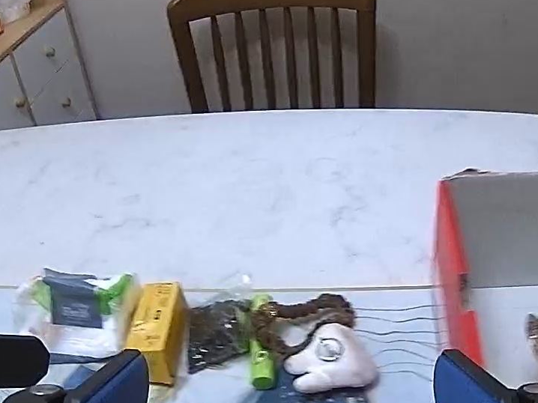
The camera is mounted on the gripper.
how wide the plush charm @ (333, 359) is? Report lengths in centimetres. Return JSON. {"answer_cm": 5.3}
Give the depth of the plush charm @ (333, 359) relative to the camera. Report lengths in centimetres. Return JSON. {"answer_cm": 37.1}
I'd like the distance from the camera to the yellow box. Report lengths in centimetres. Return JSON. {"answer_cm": 39.9}
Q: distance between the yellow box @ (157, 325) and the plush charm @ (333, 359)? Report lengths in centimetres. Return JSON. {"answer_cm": 13.0}
